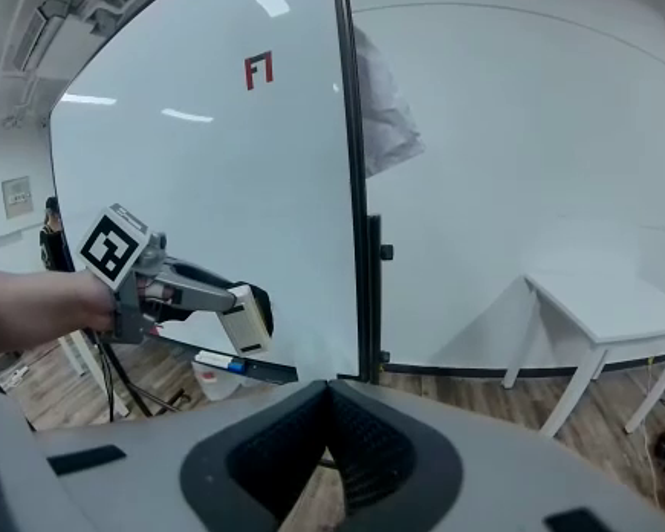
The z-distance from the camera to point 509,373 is 1.222 meters.
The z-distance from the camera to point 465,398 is 1.219 meters.
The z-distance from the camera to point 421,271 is 1.235 meters.
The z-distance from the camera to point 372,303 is 0.369 meters.
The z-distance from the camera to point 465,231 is 1.108 meters.
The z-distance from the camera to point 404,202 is 1.145 meters.
